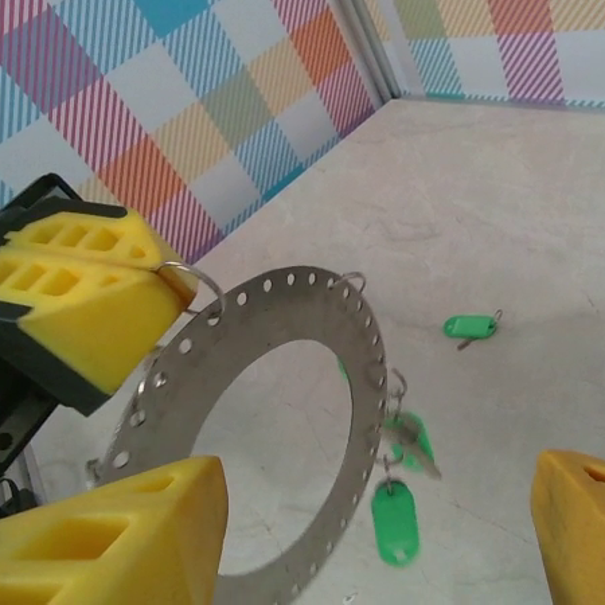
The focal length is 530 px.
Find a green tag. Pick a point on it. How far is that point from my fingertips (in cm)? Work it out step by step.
Where the fingertips would meet: at (377, 483), depth ≈ 9.3 cm
Green tag: at (475, 328), depth ≈ 44.9 cm
Forward = object depth − fingertip depth = 44.9 − 9.3 = 35.6 cm
Right of the fingertips ≈ 8.9 cm
Down from the fingertips ≈ 0.3 cm
Total distance = √(forward² + right² + down²) = √(35.6² + 8.9² + 0.3²) = 36.7 cm
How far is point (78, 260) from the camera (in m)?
0.15
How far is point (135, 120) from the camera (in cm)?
69.9
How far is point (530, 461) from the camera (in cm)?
35.5
